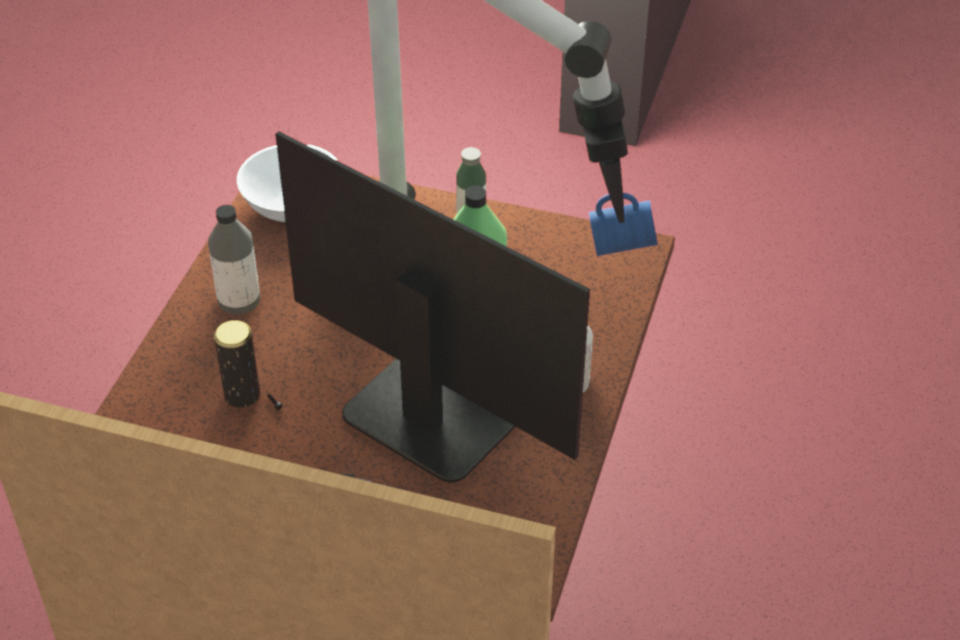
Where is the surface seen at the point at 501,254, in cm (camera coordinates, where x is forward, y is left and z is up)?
(190.6, -2.7, 8.1)

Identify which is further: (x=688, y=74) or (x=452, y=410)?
(x=688, y=74)

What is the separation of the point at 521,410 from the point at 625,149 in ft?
1.311

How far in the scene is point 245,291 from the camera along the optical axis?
2.361m

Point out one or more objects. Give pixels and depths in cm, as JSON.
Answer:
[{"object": "bottle", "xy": [233, 263], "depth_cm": 231.4}, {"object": "can", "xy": [237, 364], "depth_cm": 218.1}]

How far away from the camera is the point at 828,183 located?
3.625 metres

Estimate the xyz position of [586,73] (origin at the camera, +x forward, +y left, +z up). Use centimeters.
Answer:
(212.0, -14.6, 33.9)

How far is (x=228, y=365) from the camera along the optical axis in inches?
85.94

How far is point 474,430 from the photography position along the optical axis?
7.239ft

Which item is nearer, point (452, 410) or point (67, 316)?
point (452, 410)

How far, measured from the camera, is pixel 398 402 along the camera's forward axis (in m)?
2.245

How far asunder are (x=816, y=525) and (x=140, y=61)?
212.5 cm

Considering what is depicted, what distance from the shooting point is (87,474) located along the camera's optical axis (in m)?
1.964

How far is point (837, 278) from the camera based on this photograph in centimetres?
339.4

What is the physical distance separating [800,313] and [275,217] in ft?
4.327

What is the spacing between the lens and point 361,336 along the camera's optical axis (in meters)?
2.222

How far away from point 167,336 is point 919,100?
225.2 centimetres

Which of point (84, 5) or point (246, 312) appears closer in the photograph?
point (246, 312)
